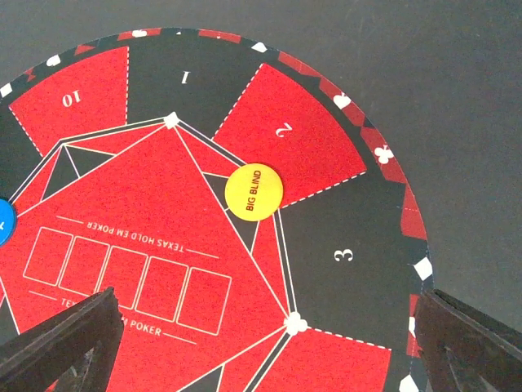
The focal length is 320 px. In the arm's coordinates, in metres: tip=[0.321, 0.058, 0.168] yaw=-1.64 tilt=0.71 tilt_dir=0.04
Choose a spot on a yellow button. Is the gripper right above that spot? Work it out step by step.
Yellow button: at (254, 187)
Where the gripper would land: (286, 291)
Gap right in the picture ≈ -0.024 m
Gap up in the picture ≈ 0.083 m
Picture right, in the arm's axes = (cos(yaw), sin(yaw)) = (cos(-1.64), sin(-1.64)) = (-0.069, -0.998)
Picture up, in the arm's axes = (-sin(yaw), cos(yaw)) = (0.998, -0.069)
Move = gap right × picture right + gap up × picture up = -0.024 × (-0.069, -0.998) + 0.083 × (0.998, -0.069) = (0.084, 0.018) m
New position = tip + move = (0.321, 0.058) + (0.084, 0.018) = (0.405, 0.076) m
Length of the move = √(0.084² + 0.018²) = 0.086 m
Lined up (within 0.02 m)? 0.086 ≥ 0.02, so no
